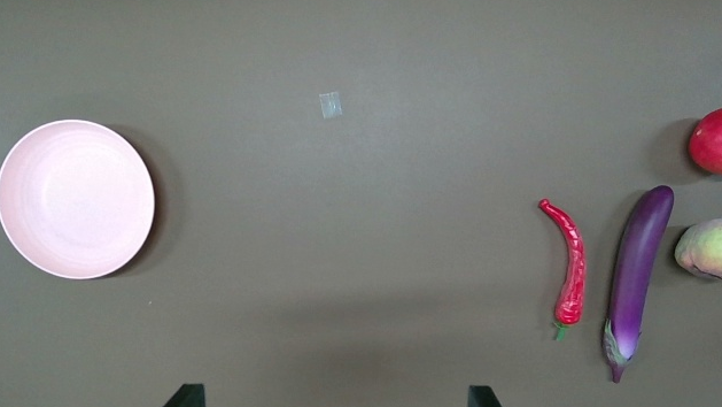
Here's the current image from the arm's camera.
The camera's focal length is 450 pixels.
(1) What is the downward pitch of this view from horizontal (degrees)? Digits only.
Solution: 87
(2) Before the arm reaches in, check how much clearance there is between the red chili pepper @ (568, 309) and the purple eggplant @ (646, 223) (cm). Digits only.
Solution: 3
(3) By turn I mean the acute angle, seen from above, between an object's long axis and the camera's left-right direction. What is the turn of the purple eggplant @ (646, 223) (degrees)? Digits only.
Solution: 79
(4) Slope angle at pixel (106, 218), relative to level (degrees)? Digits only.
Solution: 1
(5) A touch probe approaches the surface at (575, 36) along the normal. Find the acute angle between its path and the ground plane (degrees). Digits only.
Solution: 90
